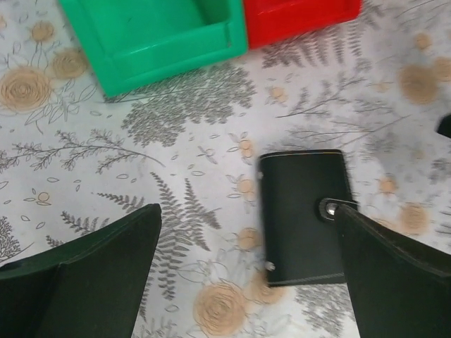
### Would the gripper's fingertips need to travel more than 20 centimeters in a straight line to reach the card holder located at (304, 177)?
no

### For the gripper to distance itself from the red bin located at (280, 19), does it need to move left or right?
left

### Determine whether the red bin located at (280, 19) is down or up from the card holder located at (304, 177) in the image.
up

